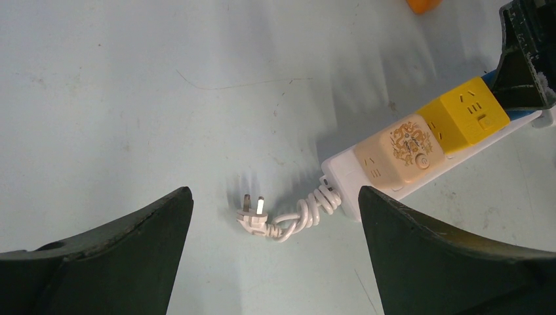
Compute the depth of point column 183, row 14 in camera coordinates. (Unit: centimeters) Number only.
35.7

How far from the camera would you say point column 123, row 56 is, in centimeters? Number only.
33.6

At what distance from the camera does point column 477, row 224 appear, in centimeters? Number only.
36.1

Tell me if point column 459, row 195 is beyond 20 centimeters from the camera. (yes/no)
Yes

